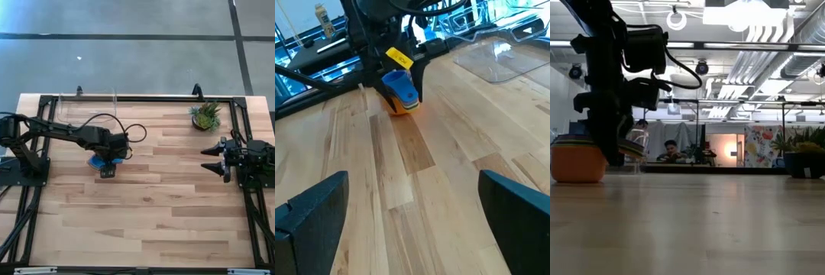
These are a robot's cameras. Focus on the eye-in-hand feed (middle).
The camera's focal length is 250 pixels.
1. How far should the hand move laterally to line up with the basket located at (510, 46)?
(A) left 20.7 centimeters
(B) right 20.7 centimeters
B
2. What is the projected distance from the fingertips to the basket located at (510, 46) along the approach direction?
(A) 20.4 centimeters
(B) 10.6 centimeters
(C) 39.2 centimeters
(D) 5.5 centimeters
C
